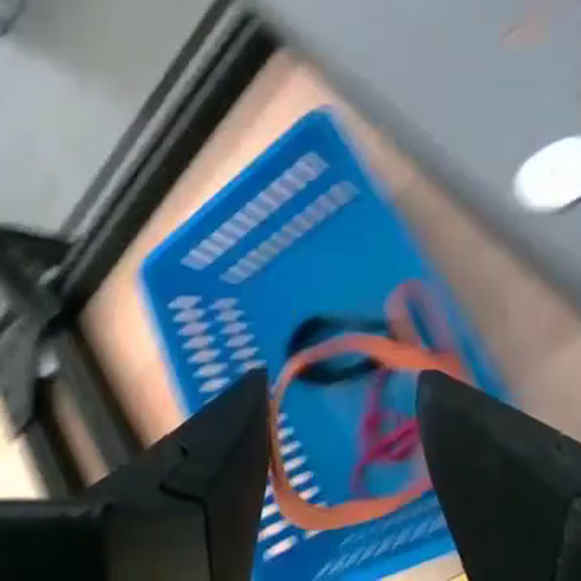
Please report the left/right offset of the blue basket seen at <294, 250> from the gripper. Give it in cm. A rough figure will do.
Estimate: 1 cm left.
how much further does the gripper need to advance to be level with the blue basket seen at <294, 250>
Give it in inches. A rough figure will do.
Around 6 in to go.
